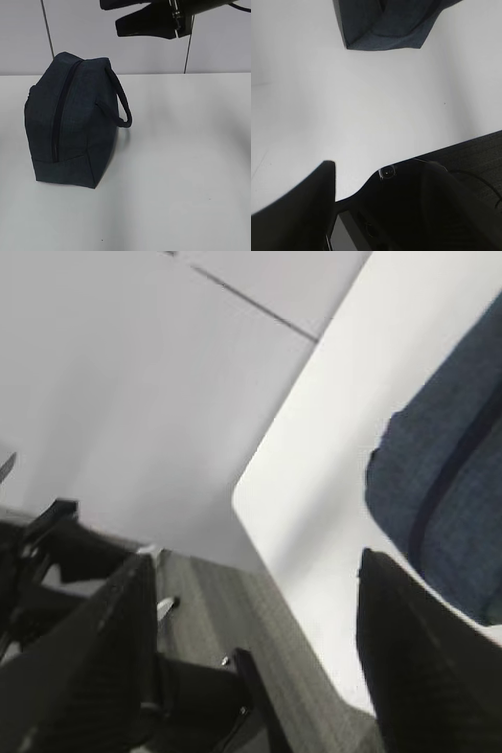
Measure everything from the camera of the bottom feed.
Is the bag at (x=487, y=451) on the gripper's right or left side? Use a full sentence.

To line up with the bag at (x=487, y=451), the gripper must shift right.

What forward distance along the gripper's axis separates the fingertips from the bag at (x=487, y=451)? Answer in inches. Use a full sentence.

Along the gripper's pointing direction, the bag at (x=487, y=451) lies ahead of the fingertips by 5.0 in.

